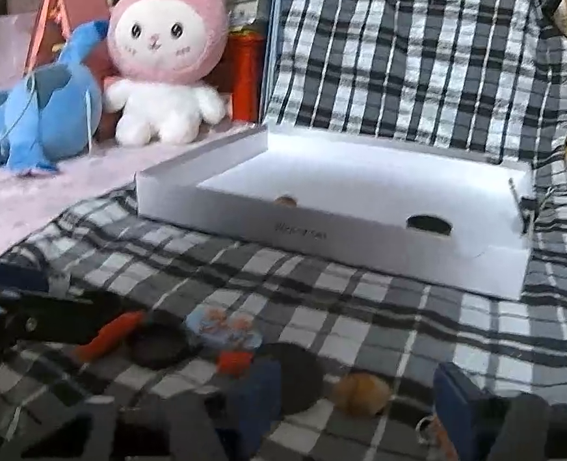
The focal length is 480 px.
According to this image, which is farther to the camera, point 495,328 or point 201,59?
point 201,59

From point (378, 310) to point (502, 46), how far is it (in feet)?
1.445

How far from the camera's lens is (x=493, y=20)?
53.4 centimetres

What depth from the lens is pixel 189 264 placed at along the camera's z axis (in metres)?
0.322

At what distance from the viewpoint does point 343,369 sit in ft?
0.727

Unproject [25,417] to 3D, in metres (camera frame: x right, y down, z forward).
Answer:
(-0.119, 0.080, 0.184)

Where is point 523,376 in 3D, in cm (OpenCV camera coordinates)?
(11.9, 7.3, 21.4)

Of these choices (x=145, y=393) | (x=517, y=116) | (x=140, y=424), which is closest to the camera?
(x=140, y=424)

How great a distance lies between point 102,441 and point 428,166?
0.475 metres

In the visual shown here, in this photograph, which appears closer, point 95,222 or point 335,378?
point 335,378

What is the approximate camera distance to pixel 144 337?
0.244 m

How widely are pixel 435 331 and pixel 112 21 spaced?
1.902 ft

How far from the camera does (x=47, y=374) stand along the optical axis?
0.707 ft

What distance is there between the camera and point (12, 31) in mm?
686

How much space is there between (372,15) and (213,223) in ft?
1.279

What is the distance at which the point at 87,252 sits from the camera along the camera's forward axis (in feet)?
1.108

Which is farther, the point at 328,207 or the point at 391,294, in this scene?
the point at 328,207

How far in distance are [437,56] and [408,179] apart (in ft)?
0.674

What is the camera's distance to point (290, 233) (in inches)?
13.10

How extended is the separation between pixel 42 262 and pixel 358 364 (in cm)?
23.3

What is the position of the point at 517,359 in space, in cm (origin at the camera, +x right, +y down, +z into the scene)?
(12.1, 6.8, 22.7)

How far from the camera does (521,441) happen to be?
0.217 ft

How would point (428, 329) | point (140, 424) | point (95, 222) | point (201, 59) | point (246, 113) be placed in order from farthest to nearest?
point (246, 113) → point (201, 59) → point (95, 222) → point (428, 329) → point (140, 424)
